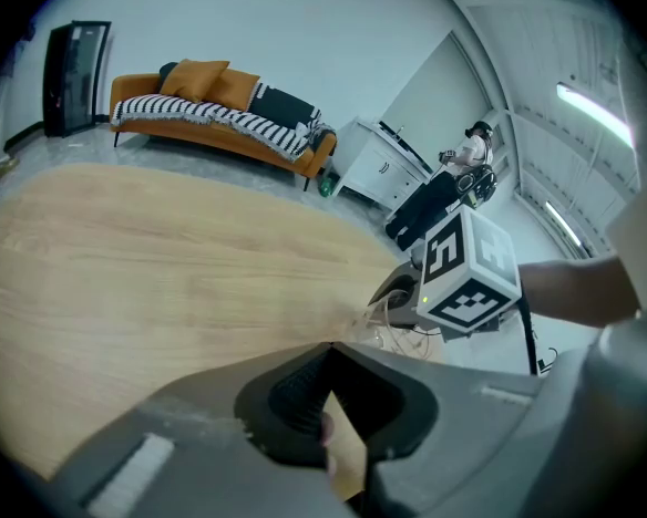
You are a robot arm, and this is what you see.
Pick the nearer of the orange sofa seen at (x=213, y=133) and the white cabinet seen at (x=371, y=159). The orange sofa is the nearer one.
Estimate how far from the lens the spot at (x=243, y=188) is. 30.5 centimetres.
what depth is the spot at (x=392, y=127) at Roughly 167.2 centimetres from the viewpoint.
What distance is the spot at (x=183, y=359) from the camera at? 11.2 centimetres or so.
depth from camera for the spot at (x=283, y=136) I'd estimate 101.6 centimetres.
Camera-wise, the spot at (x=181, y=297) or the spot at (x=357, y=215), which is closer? That's the spot at (x=181, y=297).
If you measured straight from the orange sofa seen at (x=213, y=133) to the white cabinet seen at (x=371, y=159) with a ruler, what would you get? roughly 133.3 centimetres
